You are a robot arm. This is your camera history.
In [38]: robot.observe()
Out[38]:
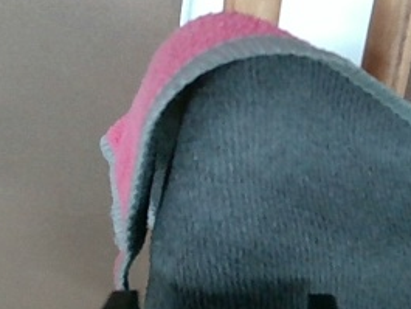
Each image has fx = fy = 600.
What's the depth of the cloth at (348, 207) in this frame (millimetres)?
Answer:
161 mm
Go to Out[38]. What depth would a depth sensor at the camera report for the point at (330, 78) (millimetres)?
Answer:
153 mm
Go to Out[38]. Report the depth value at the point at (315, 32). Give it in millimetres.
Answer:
263 mm
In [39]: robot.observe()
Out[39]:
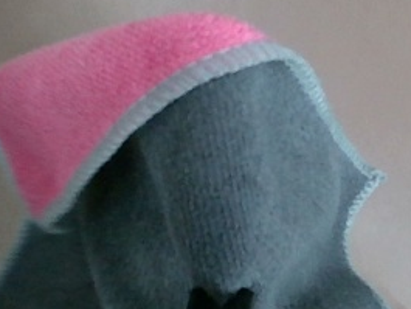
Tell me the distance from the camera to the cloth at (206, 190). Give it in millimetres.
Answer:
148 mm
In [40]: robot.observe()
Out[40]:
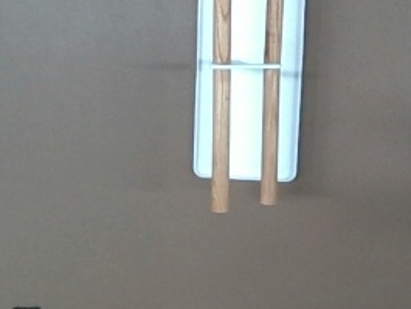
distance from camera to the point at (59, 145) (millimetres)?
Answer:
645 mm
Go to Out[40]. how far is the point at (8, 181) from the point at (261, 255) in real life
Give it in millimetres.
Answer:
279 mm
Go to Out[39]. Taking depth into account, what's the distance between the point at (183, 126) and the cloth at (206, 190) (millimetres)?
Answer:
17 mm
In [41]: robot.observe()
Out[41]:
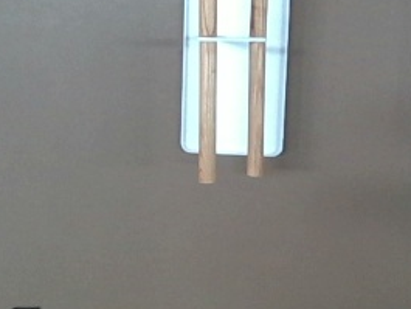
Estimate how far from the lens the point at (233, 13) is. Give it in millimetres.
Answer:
580 mm
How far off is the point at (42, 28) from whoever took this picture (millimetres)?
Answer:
630 mm
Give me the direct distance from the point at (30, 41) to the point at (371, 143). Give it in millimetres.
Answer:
370 mm
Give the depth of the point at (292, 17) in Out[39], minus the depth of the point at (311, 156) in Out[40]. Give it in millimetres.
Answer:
-94 mm
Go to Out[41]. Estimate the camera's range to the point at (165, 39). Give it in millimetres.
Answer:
619 mm
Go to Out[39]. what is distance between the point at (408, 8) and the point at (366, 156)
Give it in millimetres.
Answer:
161 mm
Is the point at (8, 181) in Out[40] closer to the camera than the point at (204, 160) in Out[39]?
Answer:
No
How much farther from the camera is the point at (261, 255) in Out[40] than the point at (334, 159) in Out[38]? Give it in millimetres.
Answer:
480 mm
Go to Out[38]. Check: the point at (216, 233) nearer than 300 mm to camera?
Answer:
Yes
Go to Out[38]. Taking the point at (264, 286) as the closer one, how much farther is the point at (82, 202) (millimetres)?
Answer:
148 mm
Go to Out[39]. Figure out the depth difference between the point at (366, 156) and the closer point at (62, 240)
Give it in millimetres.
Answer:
457 mm
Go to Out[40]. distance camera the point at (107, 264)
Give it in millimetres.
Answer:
663 mm
